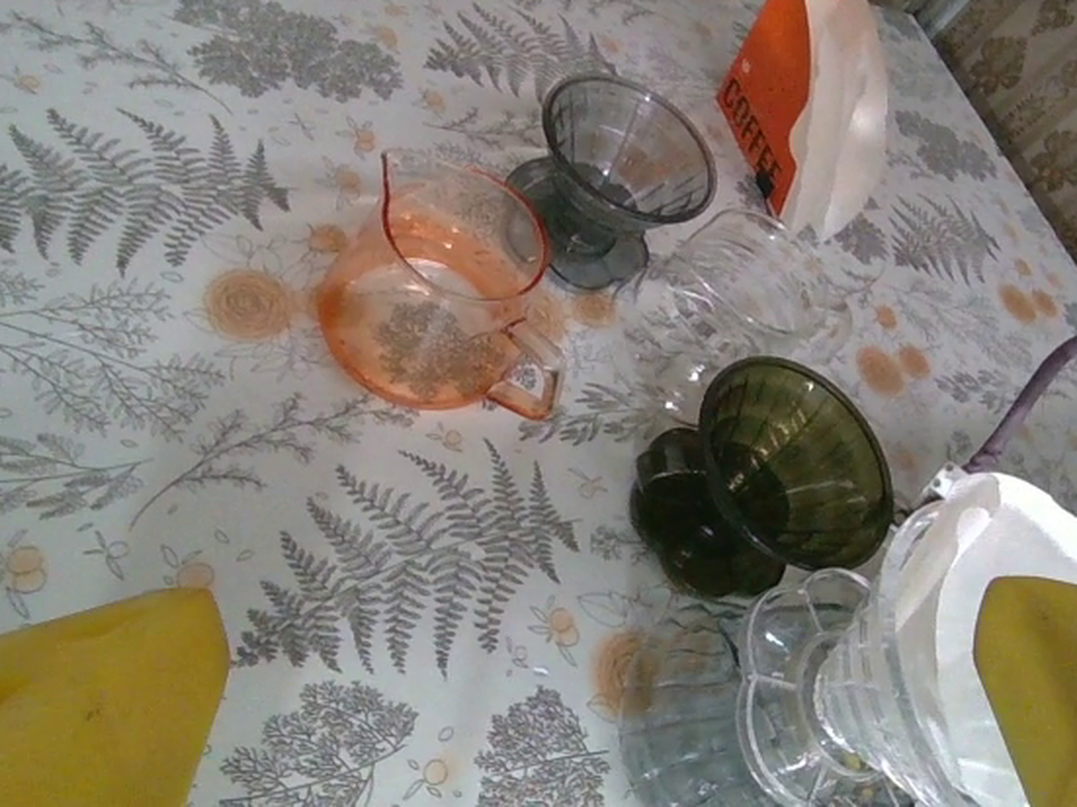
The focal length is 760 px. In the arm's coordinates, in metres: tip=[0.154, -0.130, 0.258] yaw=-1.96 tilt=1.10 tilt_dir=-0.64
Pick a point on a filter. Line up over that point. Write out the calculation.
Filter: pixel (999, 544)
Where the gripper would land: (311, 771)
Gap right in the picture ≈ 0.158 m
Gap up in the picture ≈ 0.049 m
Picture right, in the arm's axes = (cos(yaw), sin(yaw)) = (cos(-1.96), sin(-1.96)) = (-0.379, -0.925)
Picture up, in the arm's axes = (-sin(yaw), cos(yaw)) = (0.925, -0.379)
Move = gap right × picture right + gap up × picture up = 0.158 × (-0.379, -0.925) + 0.049 × (0.925, -0.379) = (-0.015, -0.165) m
Goal = tip + move = (0.154, -0.130) + (-0.015, -0.165) = (0.139, -0.295) m
Distance to move = √((-0.015)² + (-0.165)²) = 0.166 m
Lined up to begin with (within 0.02 m)? 0.166 ≥ 0.02, so no
